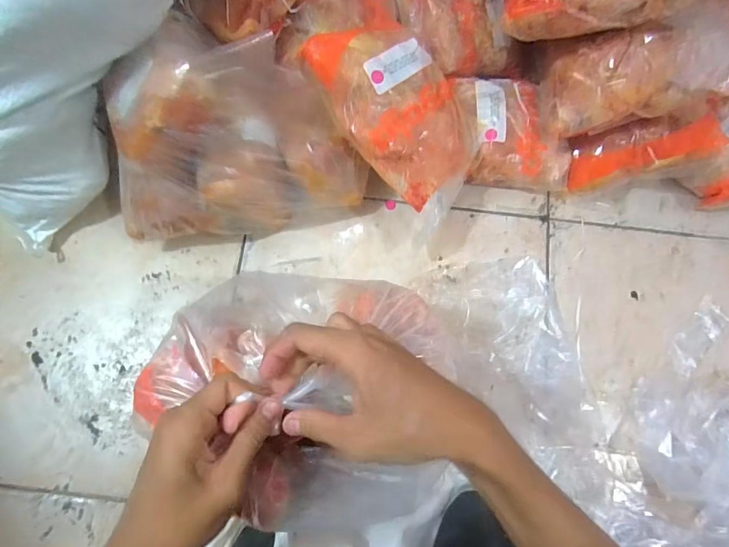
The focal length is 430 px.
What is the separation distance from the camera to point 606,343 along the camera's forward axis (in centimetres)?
54.0

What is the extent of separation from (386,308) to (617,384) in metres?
0.347

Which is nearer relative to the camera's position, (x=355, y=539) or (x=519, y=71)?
(x=355, y=539)

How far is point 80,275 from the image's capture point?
0.549 metres

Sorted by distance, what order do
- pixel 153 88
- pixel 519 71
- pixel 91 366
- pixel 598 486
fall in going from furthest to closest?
pixel 519 71
pixel 91 366
pixel 598 486
pixel 153 88

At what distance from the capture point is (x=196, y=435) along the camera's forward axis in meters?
0.262

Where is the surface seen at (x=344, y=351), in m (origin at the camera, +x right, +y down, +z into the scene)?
(-0.012, 0.048, 0.266)

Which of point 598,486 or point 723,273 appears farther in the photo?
point 723,273

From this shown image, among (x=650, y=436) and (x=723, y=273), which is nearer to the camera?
(x=650, y=436)

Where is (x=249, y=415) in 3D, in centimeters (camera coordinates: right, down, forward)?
(-7.7, 9.5, 29.0)

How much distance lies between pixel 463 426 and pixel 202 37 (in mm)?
486

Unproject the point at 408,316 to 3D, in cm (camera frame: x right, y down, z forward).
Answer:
(3.8, 3.7, 37.5)

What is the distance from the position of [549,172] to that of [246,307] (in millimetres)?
417

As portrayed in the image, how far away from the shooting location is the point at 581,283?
21.81 inches

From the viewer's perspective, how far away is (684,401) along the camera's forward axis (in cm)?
50.3

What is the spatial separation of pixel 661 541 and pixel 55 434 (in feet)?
2.253

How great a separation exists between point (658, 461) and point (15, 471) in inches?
28.82

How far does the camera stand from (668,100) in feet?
1.528

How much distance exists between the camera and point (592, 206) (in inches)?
22.44

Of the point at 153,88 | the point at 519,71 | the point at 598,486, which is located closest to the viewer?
the point at 153,88

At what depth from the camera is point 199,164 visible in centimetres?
46.5

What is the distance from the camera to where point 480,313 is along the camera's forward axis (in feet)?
1.756

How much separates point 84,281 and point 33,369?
0.116 m
